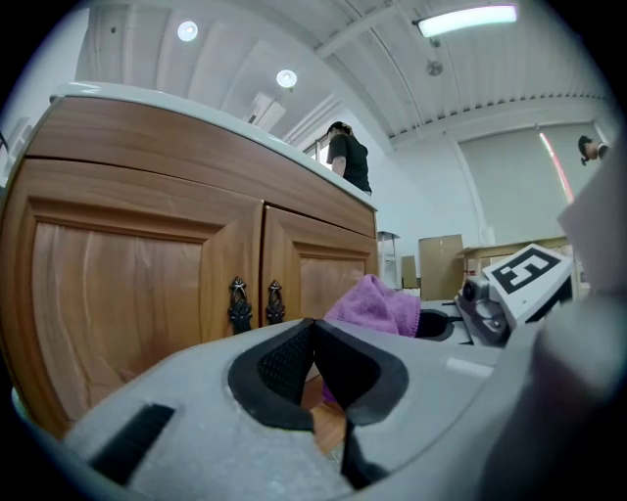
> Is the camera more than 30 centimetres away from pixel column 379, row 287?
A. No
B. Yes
A. No
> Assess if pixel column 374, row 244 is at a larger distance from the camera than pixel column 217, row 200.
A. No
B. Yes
B. Yes
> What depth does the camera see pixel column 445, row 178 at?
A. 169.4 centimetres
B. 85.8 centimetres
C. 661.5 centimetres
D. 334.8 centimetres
A. 169.4 centimetres
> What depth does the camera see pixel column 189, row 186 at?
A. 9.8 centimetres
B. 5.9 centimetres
A. 9.8 centimetres
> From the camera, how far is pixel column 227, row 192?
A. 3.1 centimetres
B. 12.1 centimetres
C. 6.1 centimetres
B. 12.1 centimetres
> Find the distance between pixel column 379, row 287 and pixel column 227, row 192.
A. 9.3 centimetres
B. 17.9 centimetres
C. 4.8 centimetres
B. 17.9 centimetres
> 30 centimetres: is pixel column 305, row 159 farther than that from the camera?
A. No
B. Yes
A. No
